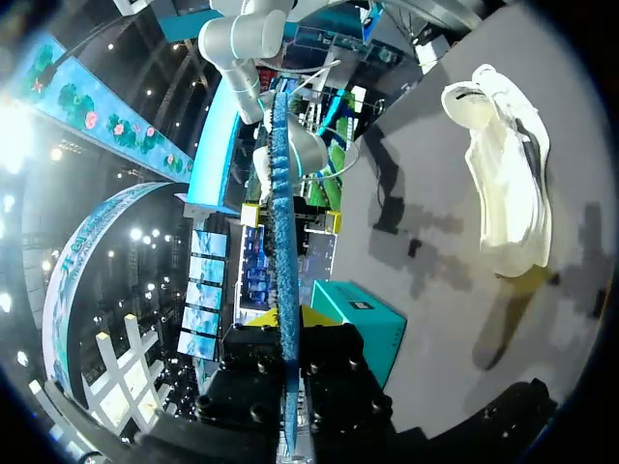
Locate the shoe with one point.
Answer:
[503,164]

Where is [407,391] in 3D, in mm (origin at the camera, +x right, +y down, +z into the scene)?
(226, 348, 296)

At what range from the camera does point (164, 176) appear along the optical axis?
4371 millimetres

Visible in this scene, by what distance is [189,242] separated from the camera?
5900mm

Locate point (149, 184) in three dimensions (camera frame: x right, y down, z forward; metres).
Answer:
(-3.965, -1.223, 4.088)

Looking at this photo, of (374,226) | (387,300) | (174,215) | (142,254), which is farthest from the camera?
(174,215)

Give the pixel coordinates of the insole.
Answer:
[282,214]

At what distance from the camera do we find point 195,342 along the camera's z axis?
5633mm

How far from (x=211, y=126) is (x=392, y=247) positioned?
255.5cm

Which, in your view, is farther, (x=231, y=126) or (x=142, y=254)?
(x=142, y=254)

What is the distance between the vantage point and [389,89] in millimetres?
1901

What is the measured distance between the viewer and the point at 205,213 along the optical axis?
606.2 centimetres

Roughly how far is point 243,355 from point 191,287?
7.163 metres

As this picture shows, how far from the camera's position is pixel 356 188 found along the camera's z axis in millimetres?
804

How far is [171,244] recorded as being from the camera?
17.868 ft

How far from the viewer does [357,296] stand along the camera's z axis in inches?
22.07

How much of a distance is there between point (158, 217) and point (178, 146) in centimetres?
207.8

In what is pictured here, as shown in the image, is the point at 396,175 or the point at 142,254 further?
the point at 142,254

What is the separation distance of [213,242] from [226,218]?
0.868m
